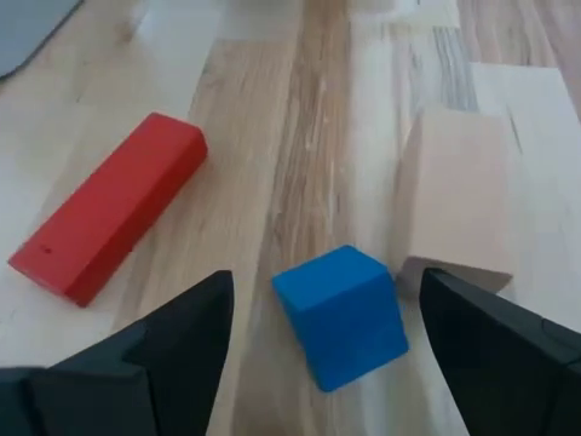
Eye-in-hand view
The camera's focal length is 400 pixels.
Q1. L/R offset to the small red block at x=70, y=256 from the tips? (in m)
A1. Should be 0.078 m to the left.

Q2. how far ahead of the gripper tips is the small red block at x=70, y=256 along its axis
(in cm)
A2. Looks like 1.0 cm.

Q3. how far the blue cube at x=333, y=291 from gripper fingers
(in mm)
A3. It's 8 mm.

